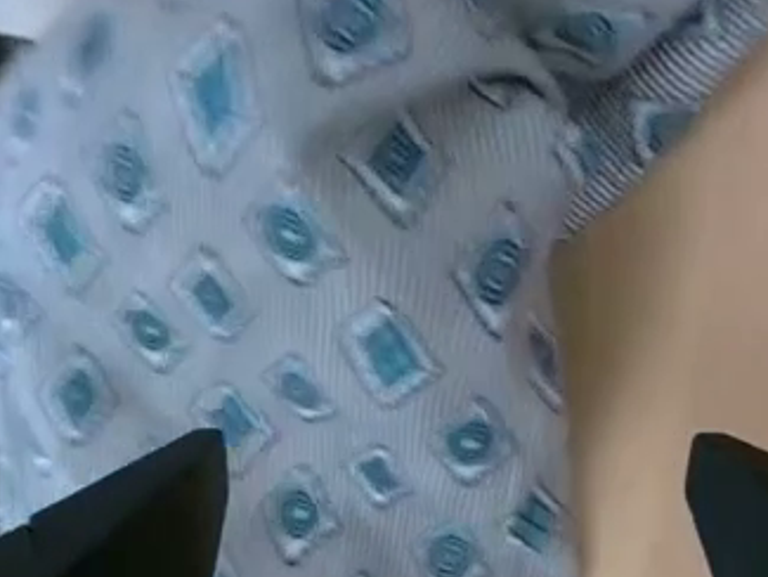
Q: Based on the wrist camera image, which vertical direction must the end effector shift to point directly at the cloth at (355,88)?
=> Up
depth of the cloth at (355,88)
Roughly is fine.
=> 14cm
